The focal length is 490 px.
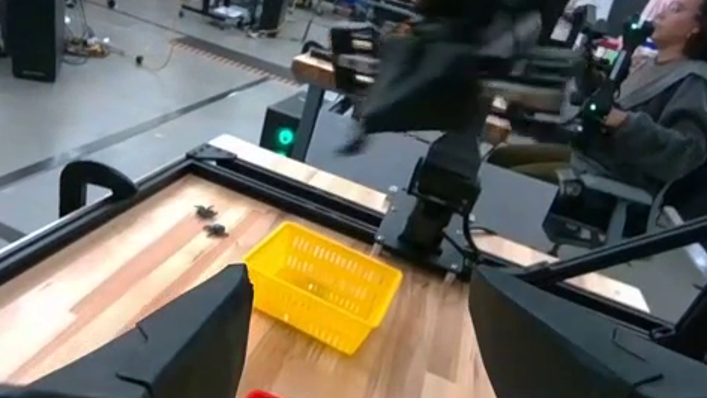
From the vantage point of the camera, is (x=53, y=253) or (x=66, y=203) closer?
(x=53, y=253)

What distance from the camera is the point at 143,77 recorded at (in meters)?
3.675

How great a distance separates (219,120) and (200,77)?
0.943 metres

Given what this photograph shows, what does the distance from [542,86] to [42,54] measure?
3.599 meters

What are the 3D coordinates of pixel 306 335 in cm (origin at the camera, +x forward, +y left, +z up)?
(50.3, 5.0, -14.2)

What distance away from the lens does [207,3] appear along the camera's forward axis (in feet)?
18.108

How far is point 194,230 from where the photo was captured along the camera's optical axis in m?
0.610

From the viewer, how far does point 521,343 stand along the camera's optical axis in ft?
0.281

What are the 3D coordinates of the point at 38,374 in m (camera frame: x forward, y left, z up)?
(0.371, 0.254, -0.141)

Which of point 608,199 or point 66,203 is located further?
point 608,199

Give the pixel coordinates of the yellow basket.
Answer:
(323, 286)

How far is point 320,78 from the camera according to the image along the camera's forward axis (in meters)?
1.706

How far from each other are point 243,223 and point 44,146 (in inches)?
88.30

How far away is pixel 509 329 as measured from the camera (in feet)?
0.294

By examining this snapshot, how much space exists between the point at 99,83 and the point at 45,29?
0.472 m

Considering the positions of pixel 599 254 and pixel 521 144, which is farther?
pixel 521 144

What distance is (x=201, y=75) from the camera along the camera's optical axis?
13.458ft

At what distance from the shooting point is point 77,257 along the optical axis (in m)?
0.502

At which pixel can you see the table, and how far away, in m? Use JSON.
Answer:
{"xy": [440, 361], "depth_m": 0.528}
